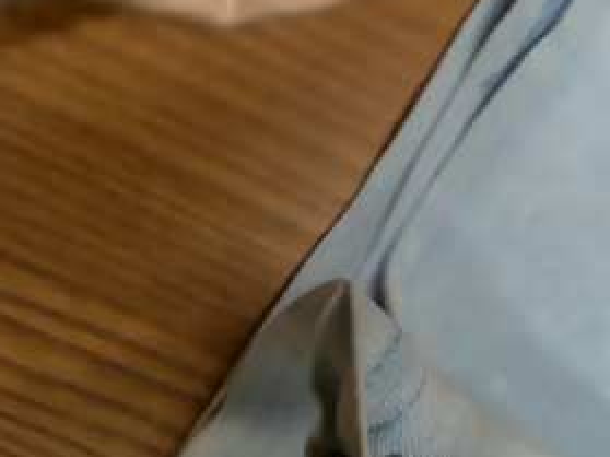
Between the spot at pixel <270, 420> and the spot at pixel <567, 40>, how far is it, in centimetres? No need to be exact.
Just about 13 centimetres.
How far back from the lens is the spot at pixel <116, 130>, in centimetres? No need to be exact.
The spot at pixel <116, 130> sits about 19 centimetres away.
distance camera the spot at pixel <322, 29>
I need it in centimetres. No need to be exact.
Depth: 20 centimetres.
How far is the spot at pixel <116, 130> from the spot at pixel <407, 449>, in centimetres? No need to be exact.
approx 11 centimetres
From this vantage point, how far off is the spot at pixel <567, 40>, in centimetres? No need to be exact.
It's about 20 centimetres away.
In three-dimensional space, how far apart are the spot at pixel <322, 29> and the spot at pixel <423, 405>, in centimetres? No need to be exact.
approx 11 centimetres
